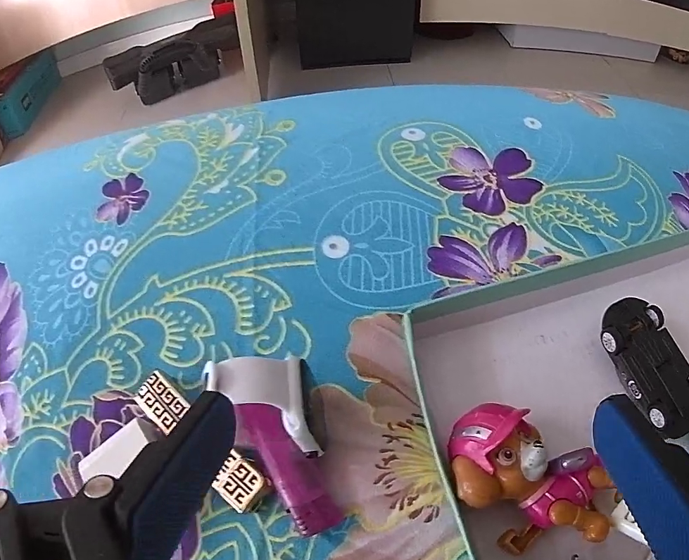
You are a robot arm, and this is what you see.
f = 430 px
need distance the spot at 141,79 to the spot at 537,201
Use meters. Number only.
0.959
Quick one: depth of the spot at 223,388 (meters)? Number only.
0.151
Out of the spot at 537,201 and the spot at 141,79, which is closer in?
spot at 537,201
Say the depth of the spot at 583,179. Use meters. Number only.
0.254
Which is closest to the camera between the spot at 624,116 and the spot at 657,233?
spot at 657,233
How far does the spot at 120,308 lie from the point of view of this shot (meters)? Number only.
0.230
Estimate the true distance between the spot at 624,116 and the spot at 223,388. Use meters. Number only.
0.354
